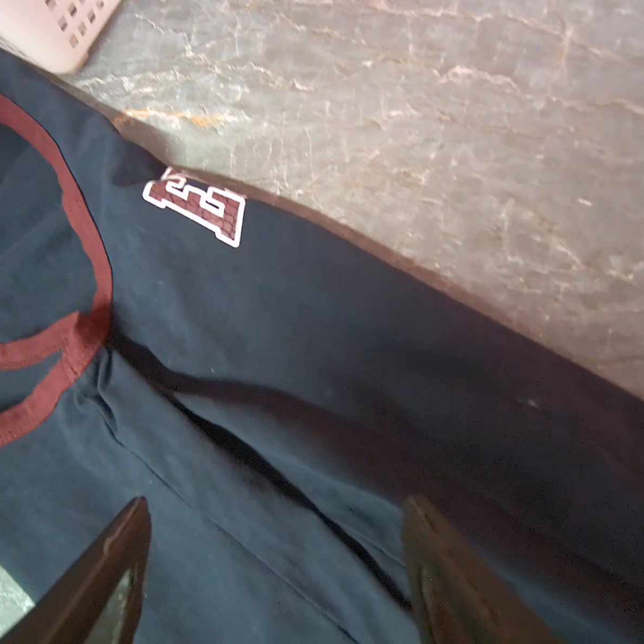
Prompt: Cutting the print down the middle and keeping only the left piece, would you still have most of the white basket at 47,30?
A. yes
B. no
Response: A.

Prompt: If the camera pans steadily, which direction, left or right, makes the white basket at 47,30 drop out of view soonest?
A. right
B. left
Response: A.

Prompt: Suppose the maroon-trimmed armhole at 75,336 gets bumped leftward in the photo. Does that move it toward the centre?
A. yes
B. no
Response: B.

